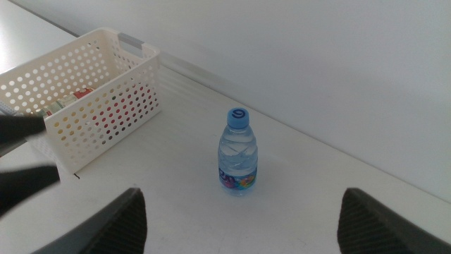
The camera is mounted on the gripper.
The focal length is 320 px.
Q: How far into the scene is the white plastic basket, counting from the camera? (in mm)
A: Around 727 millimeters
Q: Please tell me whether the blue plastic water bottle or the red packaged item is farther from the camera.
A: The red packaged item
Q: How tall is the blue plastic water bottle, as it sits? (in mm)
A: Around 171 millimeters
